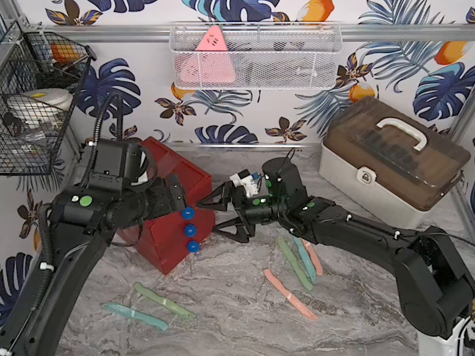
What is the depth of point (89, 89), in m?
1.11
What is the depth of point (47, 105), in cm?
81.0
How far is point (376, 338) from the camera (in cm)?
87.0
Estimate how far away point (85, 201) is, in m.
0.50
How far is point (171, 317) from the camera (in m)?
0.90
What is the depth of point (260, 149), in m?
1.27
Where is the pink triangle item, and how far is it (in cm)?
(210, 67), 89.4 cm
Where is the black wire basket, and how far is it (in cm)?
(15, 118), 84.1 cm
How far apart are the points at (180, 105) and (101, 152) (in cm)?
64.7
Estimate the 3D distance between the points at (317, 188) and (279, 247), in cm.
23.9
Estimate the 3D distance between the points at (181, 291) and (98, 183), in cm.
46.3
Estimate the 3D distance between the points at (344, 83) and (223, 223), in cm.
54.7
